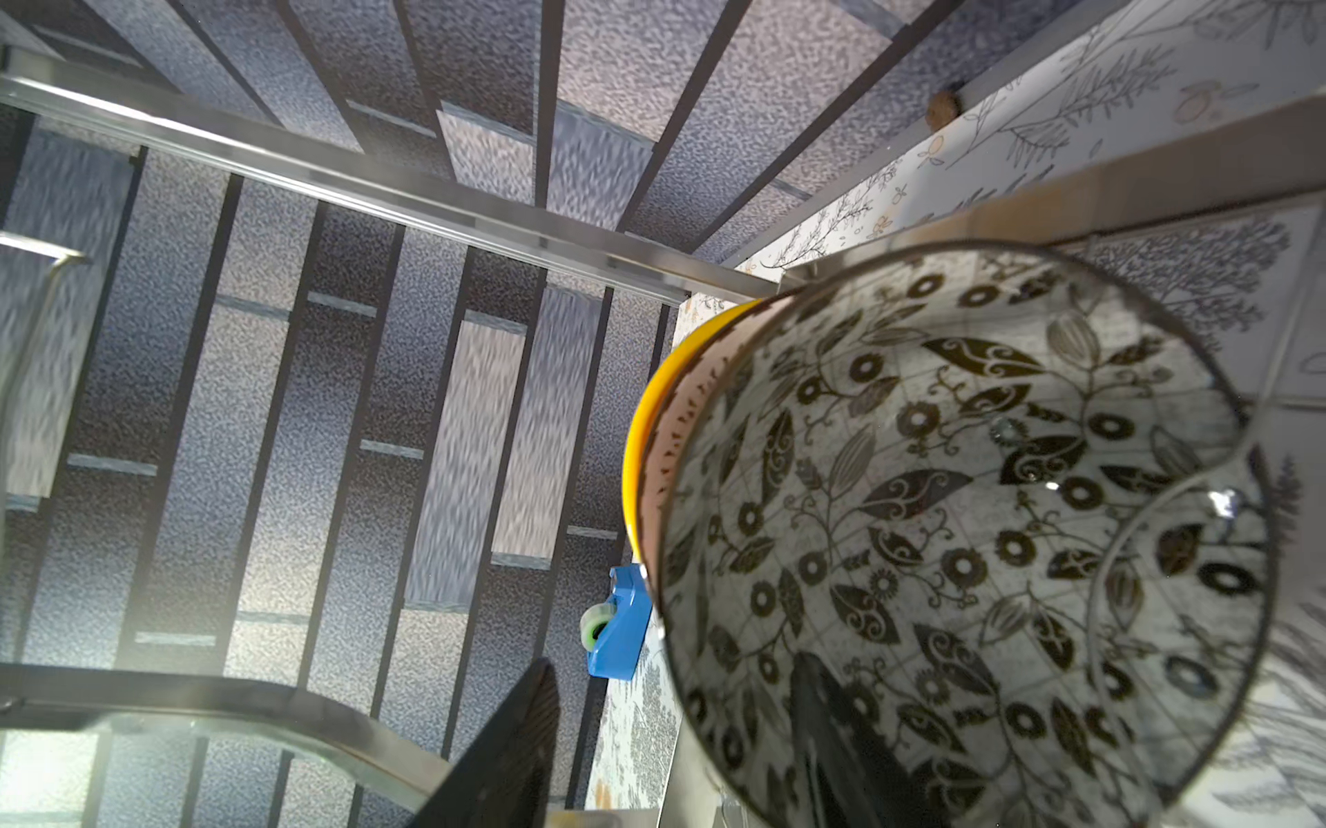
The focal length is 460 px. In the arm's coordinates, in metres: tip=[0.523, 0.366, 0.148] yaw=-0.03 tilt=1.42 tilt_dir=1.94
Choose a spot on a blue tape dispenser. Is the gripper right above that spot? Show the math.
Blue tape dispenser: at (617, 624)
Where the gripper would land: (722, 687)
Gap right in the image ≈ -0.413 m
Gap up in the image ≈ 0.136 m
Image right, in the arm's axes = (cos(yaw), sin(yaw)) = (cos(-0.03), sin(-0.03)) = (1.000, -0.030)
Image up, in the arm's axes = (-sin(yaw), cos(yaw)) = (0.030, 1.000)
Move = gap right × image right + gap up × image up = -0.413 × (1.000, -0.030) + 0.136 × (0.030, 1.000) = (-0.409, 0.148) m
New position = tip + move = (0.523, 0.366) + (-0.409, 0.148) = (0.114, 0.514) m
Distance to move = √((-0.409)² + 0.148²) = 0.435 m
Lined up (within 0.02 m)? 0.435 ≥ 0.02, so no
